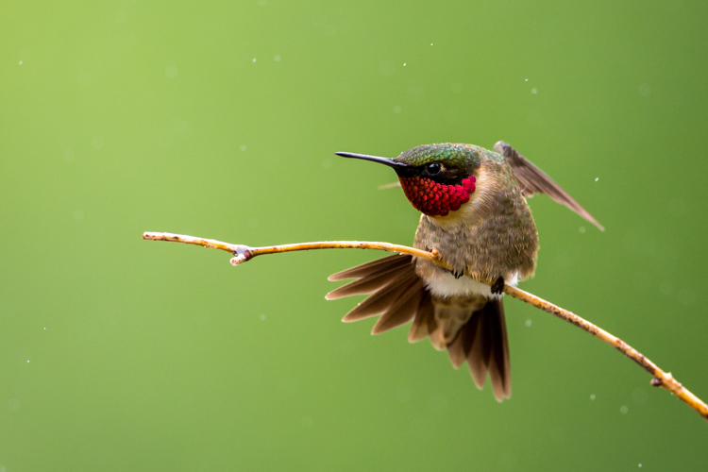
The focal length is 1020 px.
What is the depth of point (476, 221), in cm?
22.3
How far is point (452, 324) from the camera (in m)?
0.263
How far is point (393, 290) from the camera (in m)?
0.247
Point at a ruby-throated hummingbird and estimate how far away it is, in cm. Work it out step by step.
Location: (463, 240)
Edges: (434, 345), (498, 142)
Size in the image = √((498 − 434)² + (345 − 142)²) = 213 px
True size ≈ 4.9 cm
Distance from the camera = focal length × true size / size in the image = 1020 × 4.9 / 213 = 23.5 cm
